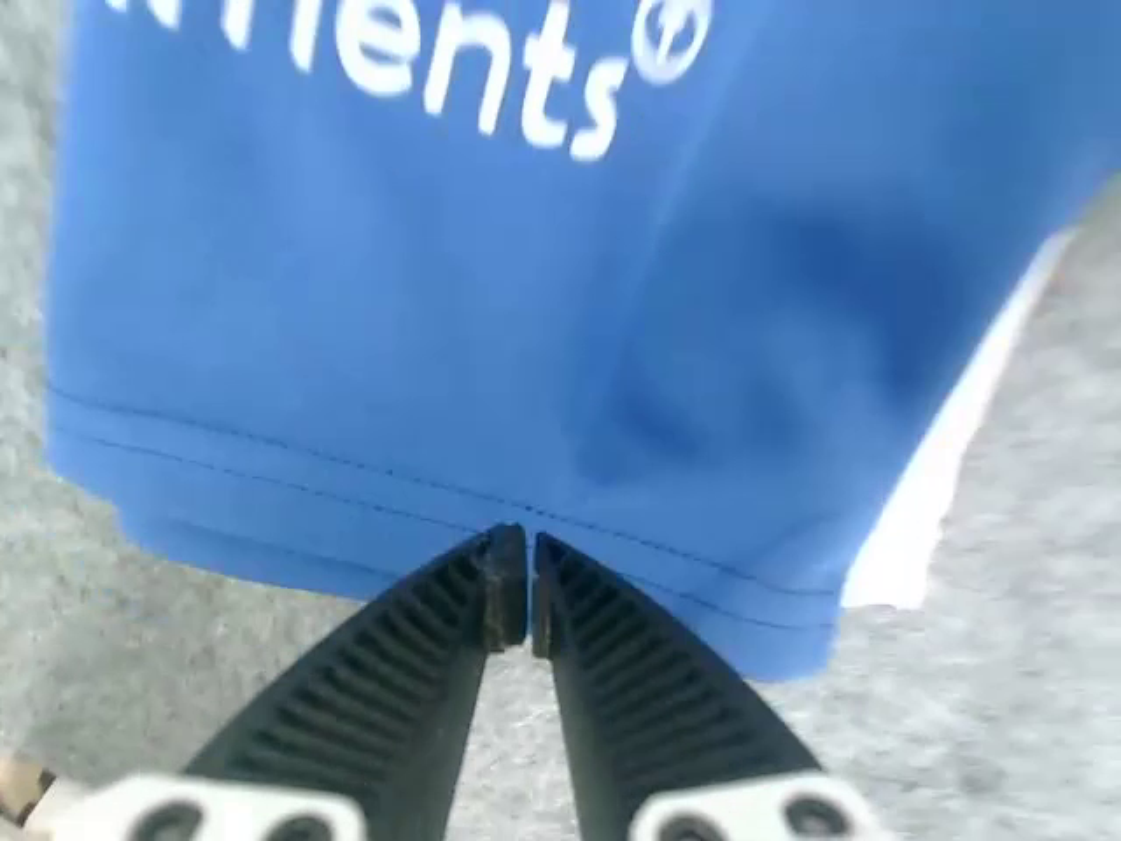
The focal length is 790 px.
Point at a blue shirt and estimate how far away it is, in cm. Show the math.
Location: (636, 279)
Opposite edges: (48, 339), (978, 339)
Apparent size = 978 - 48 = 930 px
Actual size ≈ 15.1 cm
Distance from the camera = focal length · actual size / apparent size = 790 · 15.1 / 930 = 12.8 cm
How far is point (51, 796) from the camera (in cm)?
22.9
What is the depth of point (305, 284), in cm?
12.8
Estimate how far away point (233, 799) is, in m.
0.07
